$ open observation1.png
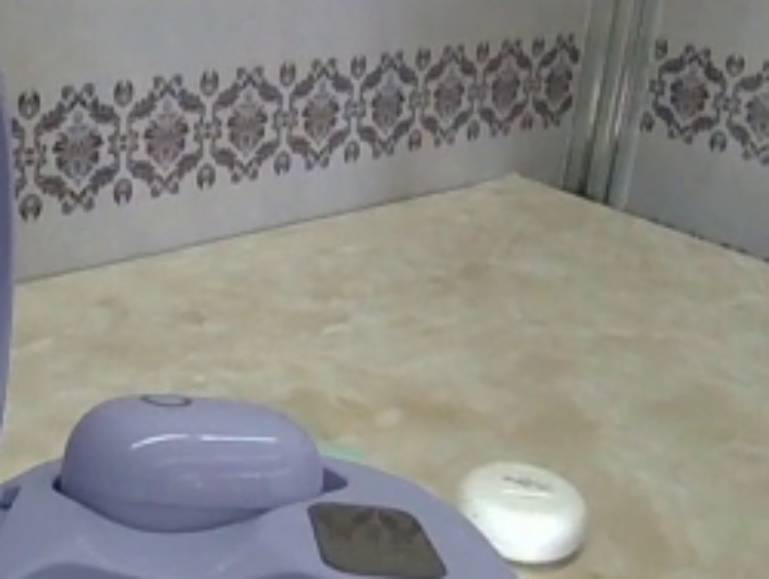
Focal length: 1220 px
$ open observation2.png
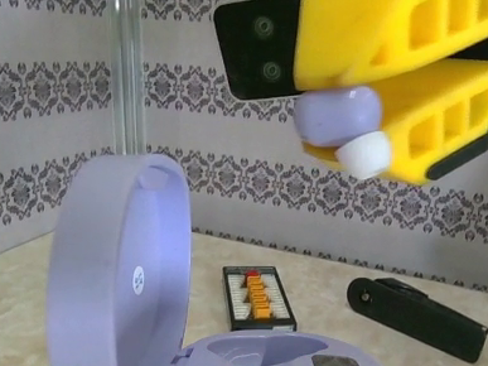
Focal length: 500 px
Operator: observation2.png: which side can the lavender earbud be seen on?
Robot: Right.
